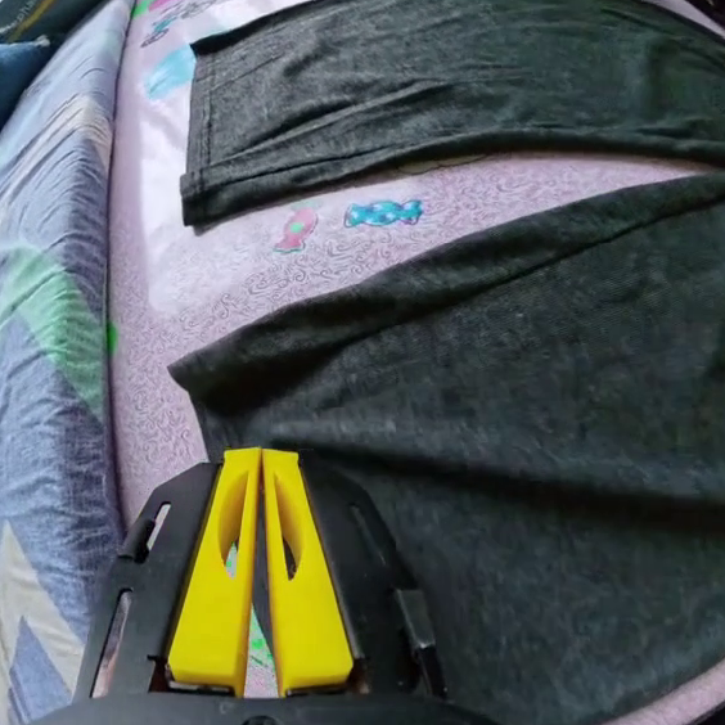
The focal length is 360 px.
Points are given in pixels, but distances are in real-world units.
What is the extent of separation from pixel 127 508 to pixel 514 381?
23.0 cm

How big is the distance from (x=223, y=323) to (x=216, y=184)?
0.323 feet

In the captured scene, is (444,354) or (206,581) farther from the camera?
(444,354)

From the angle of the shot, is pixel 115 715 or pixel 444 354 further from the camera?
pixel 444 354

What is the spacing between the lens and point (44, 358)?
0.563ft

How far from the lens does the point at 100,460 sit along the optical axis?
173 millimetres

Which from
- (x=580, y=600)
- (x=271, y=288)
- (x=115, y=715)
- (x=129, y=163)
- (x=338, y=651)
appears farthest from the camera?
(x=129, y=163)

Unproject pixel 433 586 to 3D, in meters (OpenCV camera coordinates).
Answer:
(0.036, 0.095, 0.139)

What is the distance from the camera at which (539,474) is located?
142mm

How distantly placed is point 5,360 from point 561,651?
15.38 inches

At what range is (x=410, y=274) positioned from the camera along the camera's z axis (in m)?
0.18

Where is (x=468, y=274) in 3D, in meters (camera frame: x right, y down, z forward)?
(0.050, -0.042, 0.172)

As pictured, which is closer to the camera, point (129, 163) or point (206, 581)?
point (206, 581)

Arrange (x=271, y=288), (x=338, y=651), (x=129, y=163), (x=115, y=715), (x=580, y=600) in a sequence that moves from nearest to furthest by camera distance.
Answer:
1. (x=115, y=715)
2. (x=338, y=651)
3. (x=580, y=600)
4. (x=271, y=288)
5. (x=129, y=163)

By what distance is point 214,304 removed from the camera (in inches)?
8.13

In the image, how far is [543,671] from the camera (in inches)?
4.61

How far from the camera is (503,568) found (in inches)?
5.33

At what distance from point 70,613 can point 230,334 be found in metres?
0.18

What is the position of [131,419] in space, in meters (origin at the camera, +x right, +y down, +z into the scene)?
(-0.146, 0.031, 0.197)

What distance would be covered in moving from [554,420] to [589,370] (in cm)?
2.9

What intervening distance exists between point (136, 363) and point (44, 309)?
3.16 inches

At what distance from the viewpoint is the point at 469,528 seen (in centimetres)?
14.3

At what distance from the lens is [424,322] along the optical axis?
6.73 inches
